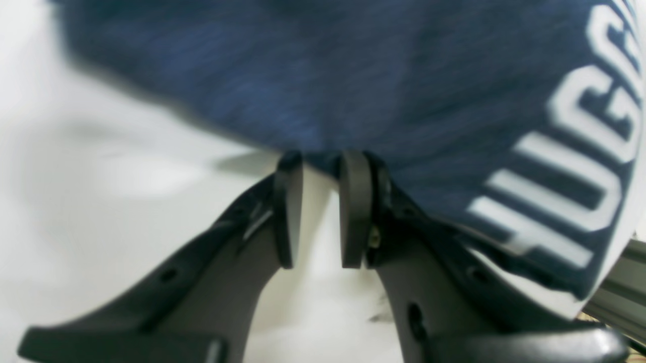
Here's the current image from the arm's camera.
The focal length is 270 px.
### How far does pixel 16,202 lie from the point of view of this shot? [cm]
Estimated at 11.8 centimeters.

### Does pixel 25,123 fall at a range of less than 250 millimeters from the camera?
yes

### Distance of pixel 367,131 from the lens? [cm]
About 13.6 centimeters.

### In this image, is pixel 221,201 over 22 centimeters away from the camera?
no

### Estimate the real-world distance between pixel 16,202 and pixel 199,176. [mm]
It comes to 78 millimeters.

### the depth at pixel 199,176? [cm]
Estimated at 13.0 centimeters.

